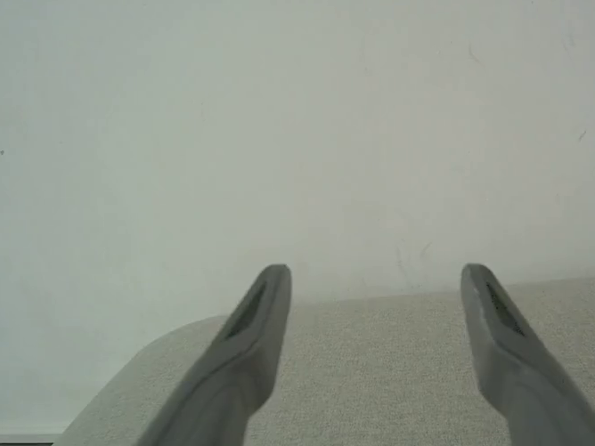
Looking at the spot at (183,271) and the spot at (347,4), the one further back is the spot at (183,271).
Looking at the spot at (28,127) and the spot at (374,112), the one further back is the spot at (28,127).
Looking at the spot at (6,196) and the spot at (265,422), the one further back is the spot at (6,196).
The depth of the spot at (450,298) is 421mm.
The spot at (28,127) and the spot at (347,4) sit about 462mm from each other.
